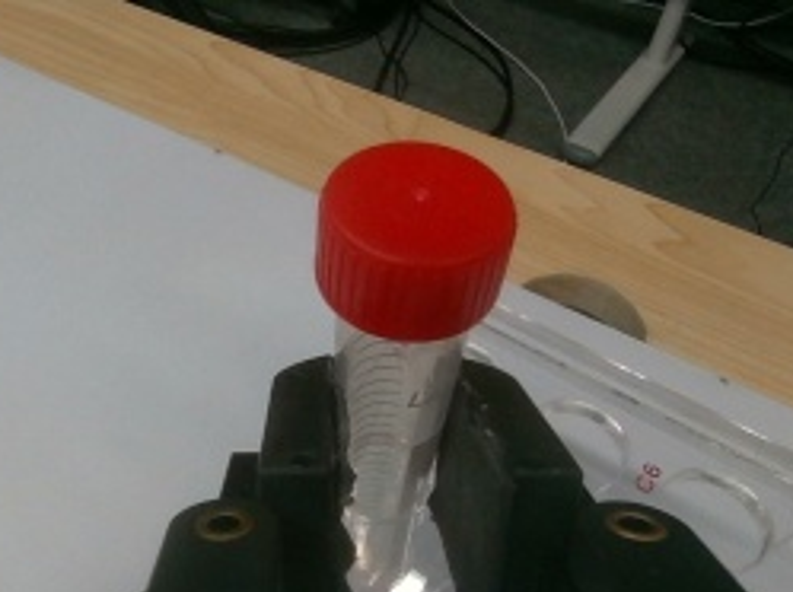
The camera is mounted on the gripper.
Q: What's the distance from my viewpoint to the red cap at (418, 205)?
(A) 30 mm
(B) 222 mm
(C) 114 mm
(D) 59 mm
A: (D)
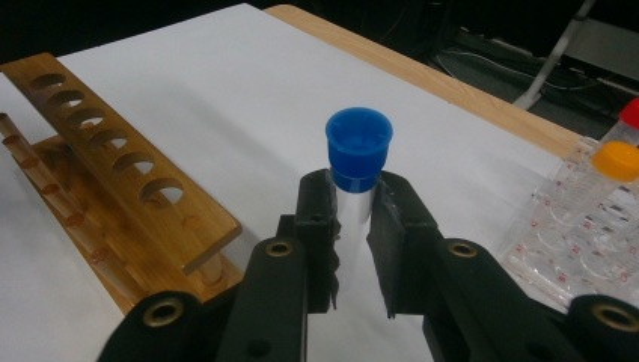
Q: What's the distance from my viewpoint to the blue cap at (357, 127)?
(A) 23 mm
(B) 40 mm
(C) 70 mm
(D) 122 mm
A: (C)
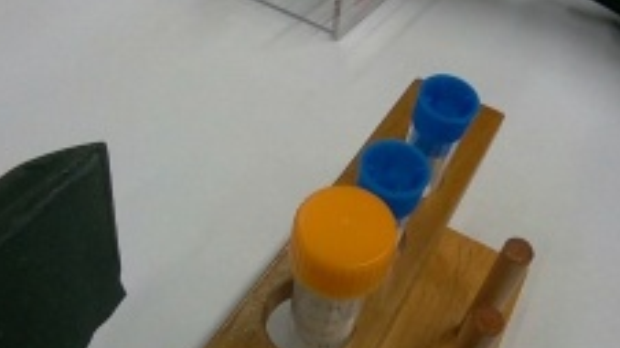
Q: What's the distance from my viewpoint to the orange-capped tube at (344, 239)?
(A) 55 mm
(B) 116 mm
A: (B)
